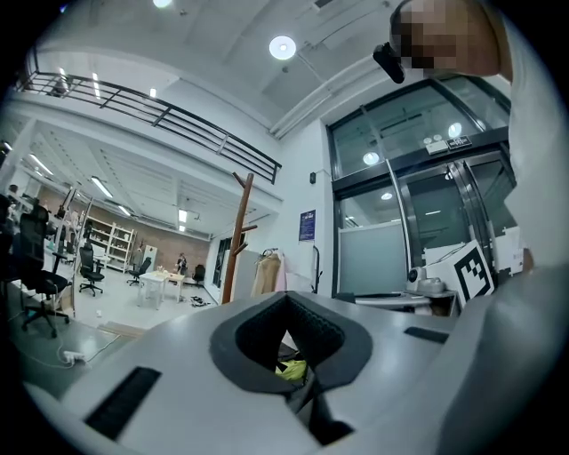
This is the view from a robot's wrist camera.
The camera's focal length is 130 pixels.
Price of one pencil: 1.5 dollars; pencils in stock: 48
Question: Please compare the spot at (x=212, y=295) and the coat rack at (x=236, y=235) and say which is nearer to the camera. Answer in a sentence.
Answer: The nearer one is the coat rack at (x=236, y=235).

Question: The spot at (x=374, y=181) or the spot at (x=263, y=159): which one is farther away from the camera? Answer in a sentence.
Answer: The farther one is the spot at (x=263, y=159).

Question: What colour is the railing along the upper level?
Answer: Black

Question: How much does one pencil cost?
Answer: 1.5 dollars

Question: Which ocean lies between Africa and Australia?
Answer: The Indian Ocean lies between Africa and Australia.

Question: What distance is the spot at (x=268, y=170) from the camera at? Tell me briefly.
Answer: Maybe 3.02 metres.

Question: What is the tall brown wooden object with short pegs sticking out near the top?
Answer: A coat rack

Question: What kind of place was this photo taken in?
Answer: It was taken in a bright indoor workspace with a high ceiling and an upper level behind a railing.

